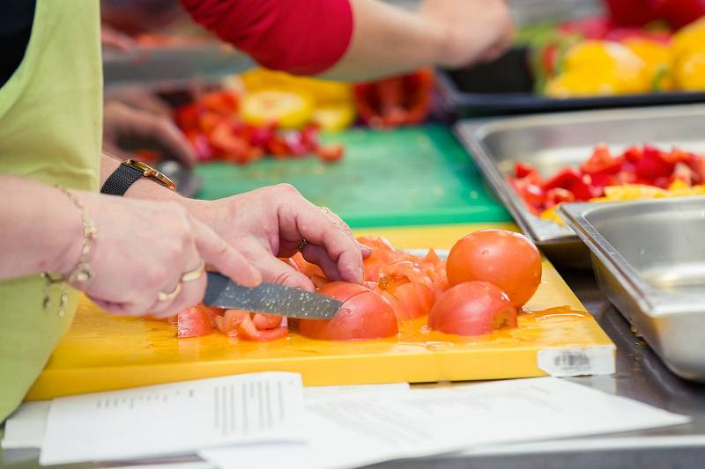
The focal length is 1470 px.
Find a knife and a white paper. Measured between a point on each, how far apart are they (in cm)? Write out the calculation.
Knife: at (269, 299), depth ≈ 109.0 cm
White paper: at (174, 418), depth ≈ 103.7 cm
Difference in the image plane ≈ 10.3 cm
Depth difference = 109.0 − 103.7 = 5.3 cm
Straight-line distance = √(difference in the image plane² + depth difference²) = √(10.3² + 5.3²) = 11.6 cm
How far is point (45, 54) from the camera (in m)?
1.06
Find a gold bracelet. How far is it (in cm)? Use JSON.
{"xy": [83, 260], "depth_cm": 97.4}
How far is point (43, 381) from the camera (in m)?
1.09
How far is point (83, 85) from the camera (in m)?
1.11
